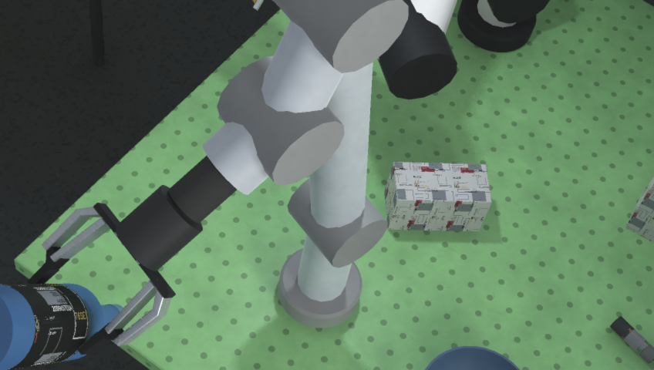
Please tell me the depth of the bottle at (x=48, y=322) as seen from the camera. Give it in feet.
About 3.3 feet

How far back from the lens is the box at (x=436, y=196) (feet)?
About 5.1 feet

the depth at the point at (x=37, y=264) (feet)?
About 4.9 feet

